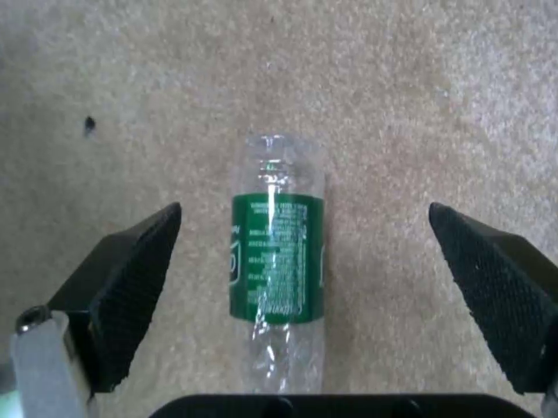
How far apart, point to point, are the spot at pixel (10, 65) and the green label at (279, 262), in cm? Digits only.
26.2
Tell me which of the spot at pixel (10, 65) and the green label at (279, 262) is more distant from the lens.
spot at pixel (10, 65)
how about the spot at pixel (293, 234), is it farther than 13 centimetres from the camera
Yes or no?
yes
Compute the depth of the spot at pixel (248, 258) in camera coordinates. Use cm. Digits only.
16.3
